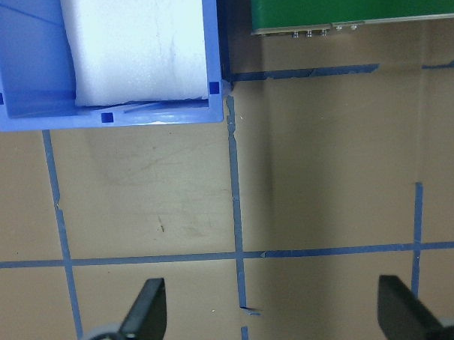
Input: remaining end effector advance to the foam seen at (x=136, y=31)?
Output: about 25.2 centimetres
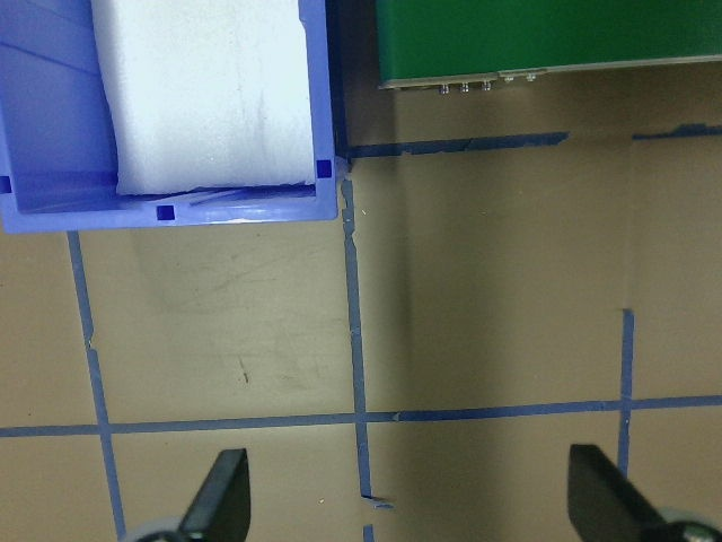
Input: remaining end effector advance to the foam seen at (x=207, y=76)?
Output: about 25.6 centimetres
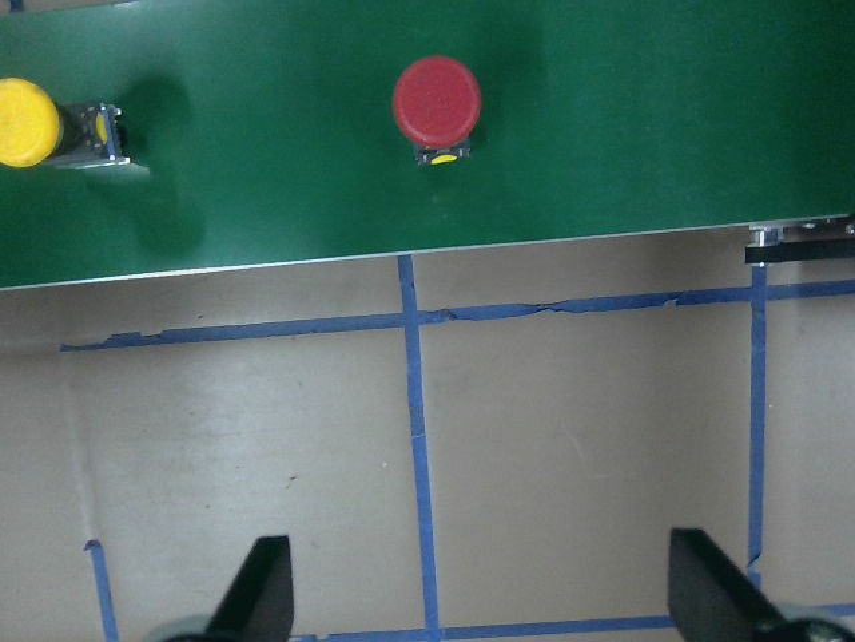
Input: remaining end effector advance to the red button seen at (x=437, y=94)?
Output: about 15.3 centimetres
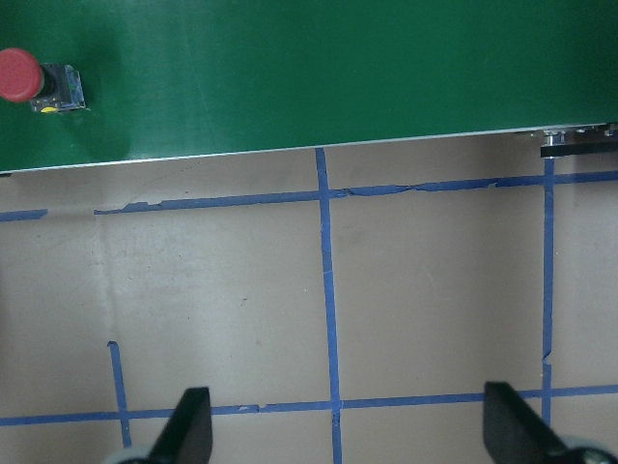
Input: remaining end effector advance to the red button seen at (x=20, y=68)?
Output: about 19.7 centimetres
